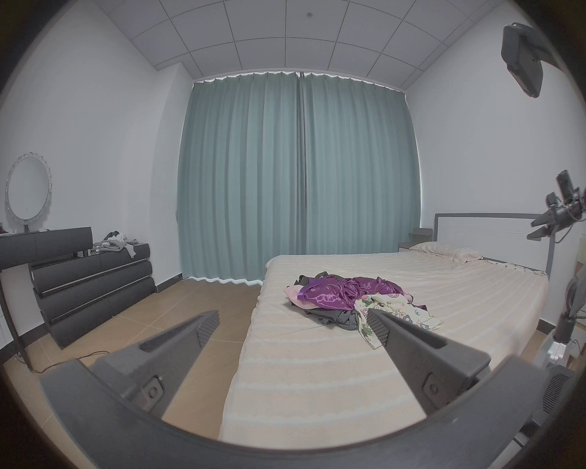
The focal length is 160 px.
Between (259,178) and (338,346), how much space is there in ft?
5.84

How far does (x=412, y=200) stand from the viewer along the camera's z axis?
186.4 centimetres

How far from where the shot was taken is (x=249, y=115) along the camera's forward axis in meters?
1.68

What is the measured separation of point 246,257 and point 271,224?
0.52m

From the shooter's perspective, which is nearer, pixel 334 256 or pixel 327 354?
pixel 327 354

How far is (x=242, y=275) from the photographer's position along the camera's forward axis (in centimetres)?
191.4

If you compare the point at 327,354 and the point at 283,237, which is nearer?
the point at 327,354

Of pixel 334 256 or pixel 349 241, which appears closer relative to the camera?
pixel 334 256

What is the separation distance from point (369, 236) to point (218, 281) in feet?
6.60

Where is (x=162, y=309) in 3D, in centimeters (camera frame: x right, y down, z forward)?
(-116.3, 67.4, 109.5)

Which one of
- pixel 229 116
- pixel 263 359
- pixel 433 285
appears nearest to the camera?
pixel 263 359

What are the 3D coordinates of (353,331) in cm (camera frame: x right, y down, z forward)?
(19.0, 29.9, 42.4)

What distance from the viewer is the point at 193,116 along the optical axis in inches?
64.30

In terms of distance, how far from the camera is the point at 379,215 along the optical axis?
185.2 centimetres

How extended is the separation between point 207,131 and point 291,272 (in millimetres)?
2028

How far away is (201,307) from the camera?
122.9 cm

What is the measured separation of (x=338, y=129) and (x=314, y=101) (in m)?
0.50

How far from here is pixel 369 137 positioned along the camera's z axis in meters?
1.75

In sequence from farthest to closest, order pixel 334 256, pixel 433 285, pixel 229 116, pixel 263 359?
pixel 229 116 → pixel 334 256 → pixel 433 285 → pixel 263 359

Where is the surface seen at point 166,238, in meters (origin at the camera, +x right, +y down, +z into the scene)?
(-1.468, 0.043, 1.561)

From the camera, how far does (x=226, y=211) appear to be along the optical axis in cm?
181.3

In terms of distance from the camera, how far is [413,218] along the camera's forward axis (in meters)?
1.90

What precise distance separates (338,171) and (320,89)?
1234mm
